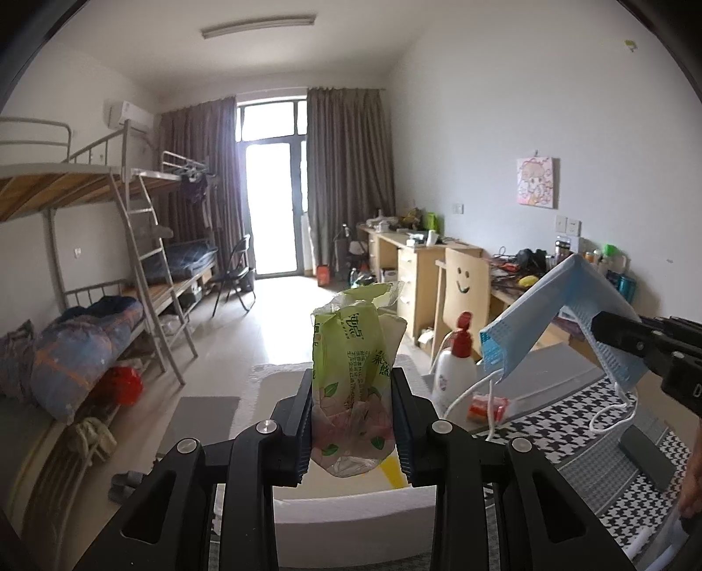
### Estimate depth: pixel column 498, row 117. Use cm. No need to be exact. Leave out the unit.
130

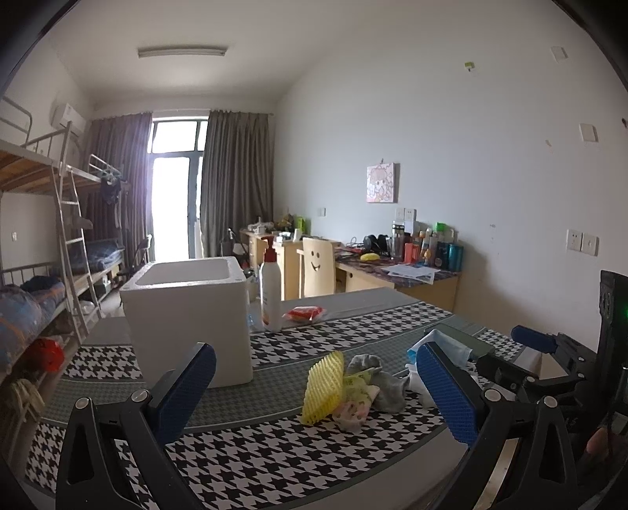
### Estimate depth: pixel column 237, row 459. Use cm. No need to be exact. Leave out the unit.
19

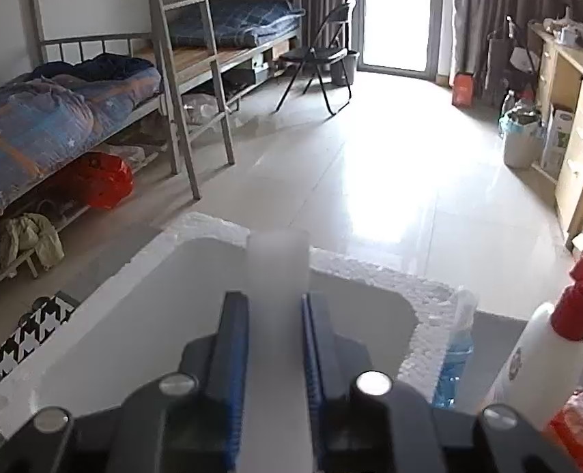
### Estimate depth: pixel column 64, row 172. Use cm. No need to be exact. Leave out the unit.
164

